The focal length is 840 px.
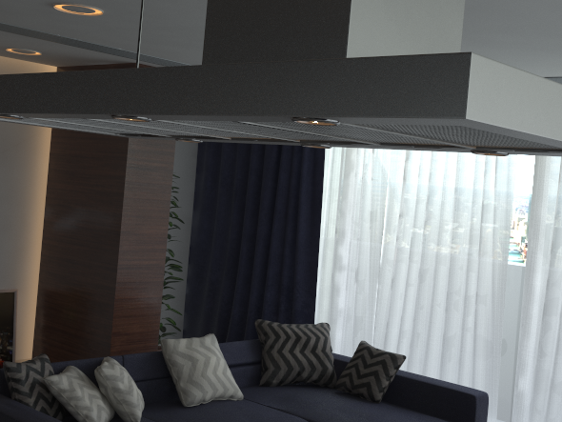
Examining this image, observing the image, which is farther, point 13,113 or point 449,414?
point 449,414

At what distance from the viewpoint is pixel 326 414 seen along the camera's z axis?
17.4 feet

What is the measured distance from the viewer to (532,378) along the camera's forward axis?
5.81m

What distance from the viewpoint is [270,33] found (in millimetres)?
1047

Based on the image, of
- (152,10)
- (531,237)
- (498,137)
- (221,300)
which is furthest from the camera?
(221,300)

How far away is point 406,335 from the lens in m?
6.59

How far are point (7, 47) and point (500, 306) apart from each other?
400 centimetres

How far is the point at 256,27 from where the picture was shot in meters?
1.06

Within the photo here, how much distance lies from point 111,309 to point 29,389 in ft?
6.12

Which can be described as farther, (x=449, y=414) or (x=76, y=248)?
(x=76, y=248)

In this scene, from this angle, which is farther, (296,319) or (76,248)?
(296,319)

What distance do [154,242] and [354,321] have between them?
5.71 feet

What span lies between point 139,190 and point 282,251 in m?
1.57

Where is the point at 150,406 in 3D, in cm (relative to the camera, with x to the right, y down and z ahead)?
(-80, 121, 524)

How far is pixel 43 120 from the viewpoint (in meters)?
1.46

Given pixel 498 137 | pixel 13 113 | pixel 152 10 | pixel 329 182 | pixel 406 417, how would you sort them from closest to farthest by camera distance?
pixel 498 137 < pixel 13 113 < pixel 152 10 < pixel 406 417 < pixel 329 182

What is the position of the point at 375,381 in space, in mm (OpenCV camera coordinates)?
(645, 1159, 5747)

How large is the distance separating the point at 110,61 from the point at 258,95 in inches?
221

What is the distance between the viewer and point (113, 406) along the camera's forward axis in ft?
15.6

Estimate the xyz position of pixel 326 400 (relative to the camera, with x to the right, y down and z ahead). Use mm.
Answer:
(300, 1253, 5596)

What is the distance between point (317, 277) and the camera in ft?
23.7

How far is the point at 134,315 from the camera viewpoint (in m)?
6.44

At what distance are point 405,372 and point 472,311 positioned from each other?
2.47 ft
